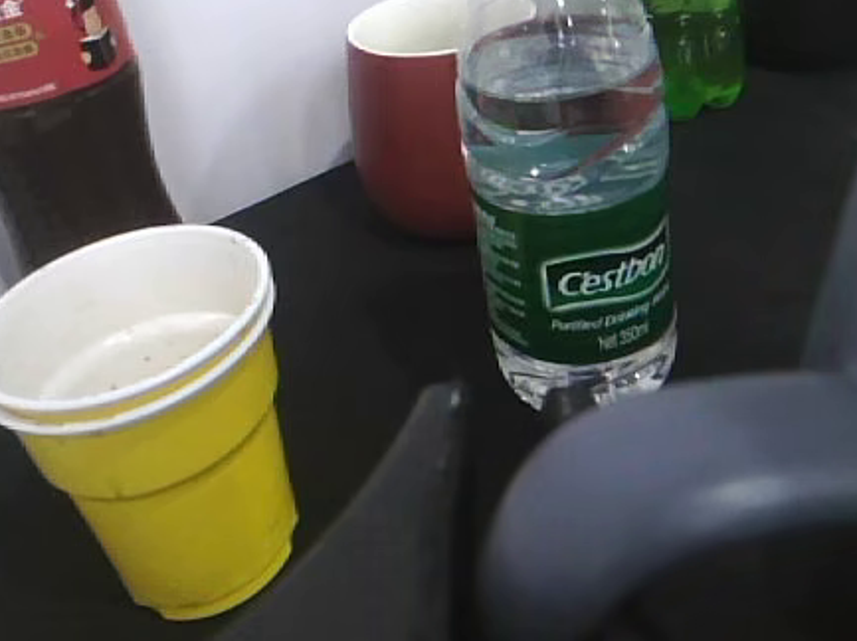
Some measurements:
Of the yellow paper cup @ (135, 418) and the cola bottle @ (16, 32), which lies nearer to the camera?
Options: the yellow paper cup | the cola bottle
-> the yellow paper cup
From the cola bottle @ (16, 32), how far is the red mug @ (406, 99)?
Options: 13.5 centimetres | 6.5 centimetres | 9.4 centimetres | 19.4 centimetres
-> 13.5 centimetres
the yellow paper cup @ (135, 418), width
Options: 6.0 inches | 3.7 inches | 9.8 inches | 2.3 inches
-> 2.3 inches
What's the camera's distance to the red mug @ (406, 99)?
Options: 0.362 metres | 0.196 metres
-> 0.362 metres
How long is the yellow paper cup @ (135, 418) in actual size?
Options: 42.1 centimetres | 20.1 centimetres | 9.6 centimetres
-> 9.6 centimetres
